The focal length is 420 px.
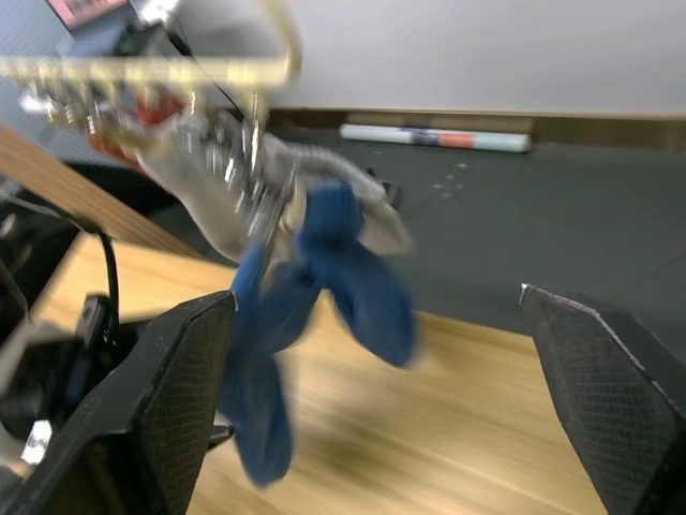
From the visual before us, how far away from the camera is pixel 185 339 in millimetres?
74

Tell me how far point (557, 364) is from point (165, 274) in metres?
0.507

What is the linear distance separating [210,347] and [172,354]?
18mm

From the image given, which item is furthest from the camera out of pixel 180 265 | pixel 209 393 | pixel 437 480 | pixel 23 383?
pixel 180 265

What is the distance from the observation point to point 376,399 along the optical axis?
336mm

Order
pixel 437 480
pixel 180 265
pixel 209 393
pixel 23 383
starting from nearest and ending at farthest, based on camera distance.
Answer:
pixel 209 393 < pixel 23 383 < pixel 437 480 < pixel 180 265

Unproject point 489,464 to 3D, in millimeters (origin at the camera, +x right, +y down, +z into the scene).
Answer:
(99, 142, 284)

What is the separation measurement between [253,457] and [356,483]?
127mm

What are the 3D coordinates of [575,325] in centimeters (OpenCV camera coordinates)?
(4.5, 1.4, 8.1)

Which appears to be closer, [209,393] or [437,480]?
[209,393]

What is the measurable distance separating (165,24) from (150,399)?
117.3cm

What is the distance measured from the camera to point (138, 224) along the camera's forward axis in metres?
0.609

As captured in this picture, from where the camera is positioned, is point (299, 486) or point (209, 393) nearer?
point (209, 393)

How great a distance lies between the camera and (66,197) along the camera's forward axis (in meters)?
0.541

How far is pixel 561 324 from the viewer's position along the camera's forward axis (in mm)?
86

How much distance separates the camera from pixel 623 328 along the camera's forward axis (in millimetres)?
72

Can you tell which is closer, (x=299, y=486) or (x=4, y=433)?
(x=4, y=433)

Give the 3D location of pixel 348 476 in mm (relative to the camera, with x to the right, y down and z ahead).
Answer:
(4, 169, 319)

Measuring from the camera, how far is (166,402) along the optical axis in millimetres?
66

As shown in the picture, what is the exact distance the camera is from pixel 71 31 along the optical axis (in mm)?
1243

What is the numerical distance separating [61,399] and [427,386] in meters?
0.238

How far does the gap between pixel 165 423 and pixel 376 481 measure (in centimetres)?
28.7

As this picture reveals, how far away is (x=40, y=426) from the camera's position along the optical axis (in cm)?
18.9
